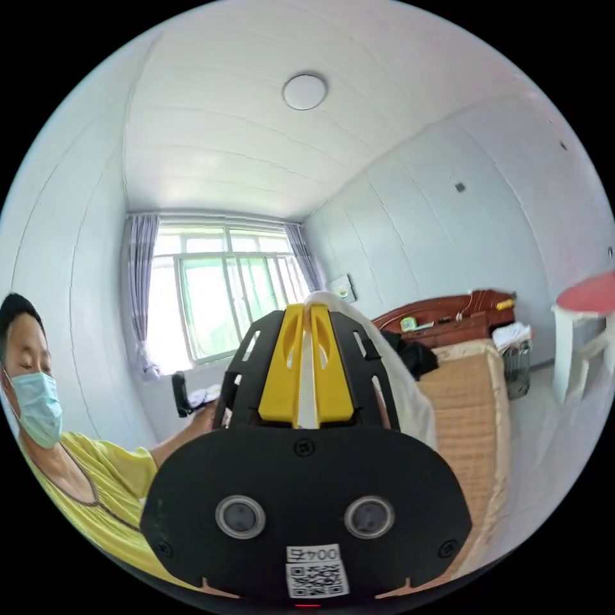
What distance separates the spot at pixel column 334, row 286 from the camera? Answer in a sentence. The z-distance from the camera to the spot at pixel column 334, row 286 is 2.856 m.
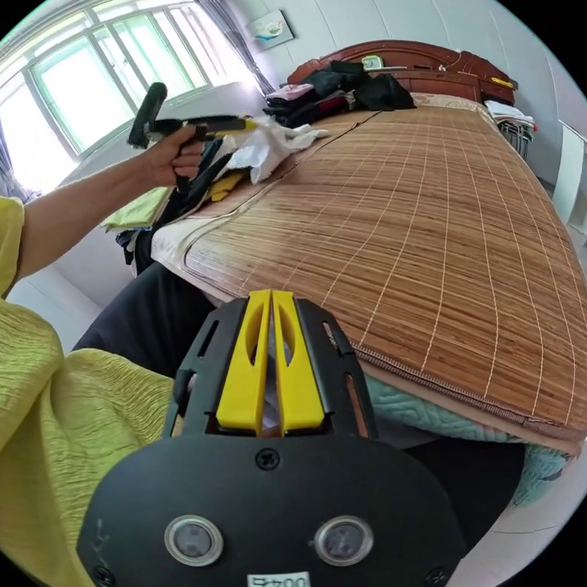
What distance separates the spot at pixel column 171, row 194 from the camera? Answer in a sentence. The z-distance from the camera to the spot at pixel column 171, row 194 is 0.635 m.
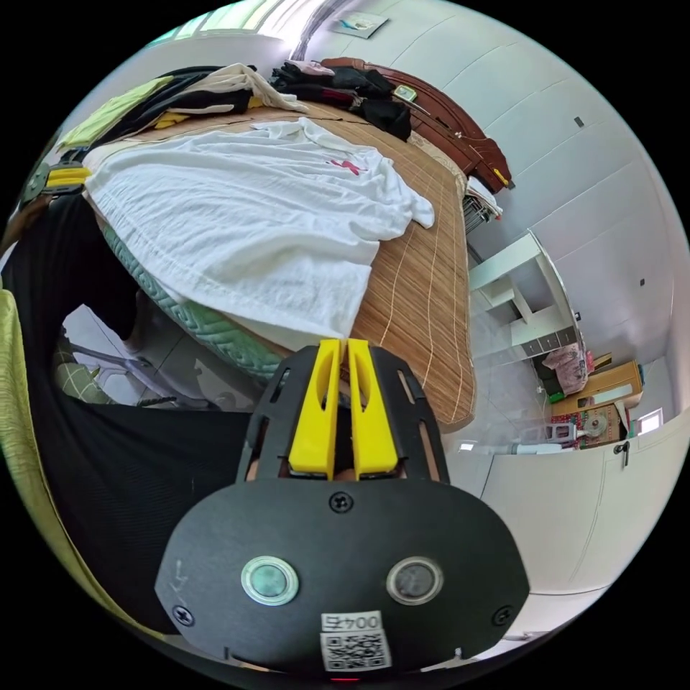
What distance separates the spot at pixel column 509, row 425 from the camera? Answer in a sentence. The z-distance from the camera to the spot at pixel column 509, row 425 is 1.417 m.
